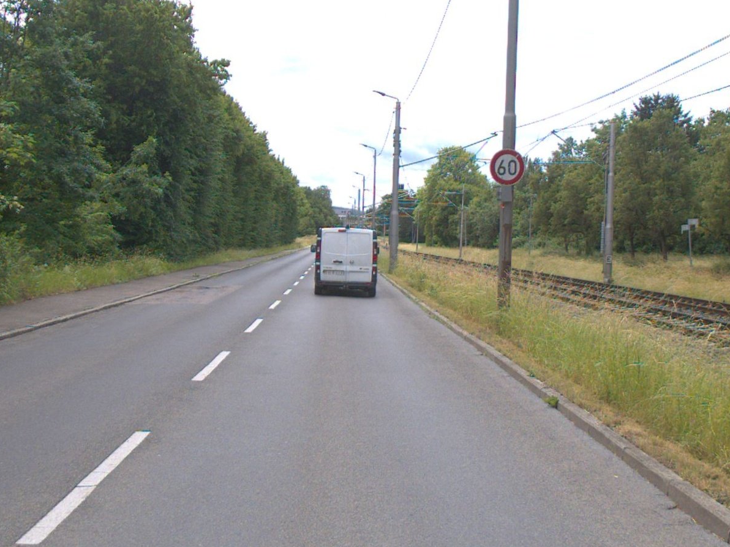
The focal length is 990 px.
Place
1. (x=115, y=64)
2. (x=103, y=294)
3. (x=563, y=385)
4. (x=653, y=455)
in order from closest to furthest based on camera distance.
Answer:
(x=653, y=455), (x=563, y=385), (x=103, y=294), (x=115, y=64)

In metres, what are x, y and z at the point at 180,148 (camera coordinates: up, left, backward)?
(5.63, 8.75, -46.76)

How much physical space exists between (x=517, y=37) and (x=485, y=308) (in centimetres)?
494

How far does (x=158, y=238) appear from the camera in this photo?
4505 cm

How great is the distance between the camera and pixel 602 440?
799 cm

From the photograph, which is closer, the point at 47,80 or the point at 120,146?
the point at 47,80

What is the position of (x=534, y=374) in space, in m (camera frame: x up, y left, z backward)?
(-1.11, -1.94, -11.41)

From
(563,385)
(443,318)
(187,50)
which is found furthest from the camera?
(187,50)

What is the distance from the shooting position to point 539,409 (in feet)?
31.0

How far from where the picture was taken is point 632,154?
6890 centimetres

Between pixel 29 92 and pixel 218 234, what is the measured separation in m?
44.2

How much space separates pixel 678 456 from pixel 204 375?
596 cm

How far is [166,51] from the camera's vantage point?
1709 inches

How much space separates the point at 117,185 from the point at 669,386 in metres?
30.5

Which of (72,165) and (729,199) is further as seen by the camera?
(729,199)

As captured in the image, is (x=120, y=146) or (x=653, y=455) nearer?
(x=653, y=455)

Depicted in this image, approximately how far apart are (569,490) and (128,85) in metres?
41.1

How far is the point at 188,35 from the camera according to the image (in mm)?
47169

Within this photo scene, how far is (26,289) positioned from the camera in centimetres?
2221

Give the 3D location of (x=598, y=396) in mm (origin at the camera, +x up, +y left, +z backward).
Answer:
(-1159, -2312, -9837)

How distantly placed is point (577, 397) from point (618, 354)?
0.89 m

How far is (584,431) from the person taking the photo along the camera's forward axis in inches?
334

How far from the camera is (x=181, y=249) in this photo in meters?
48.7
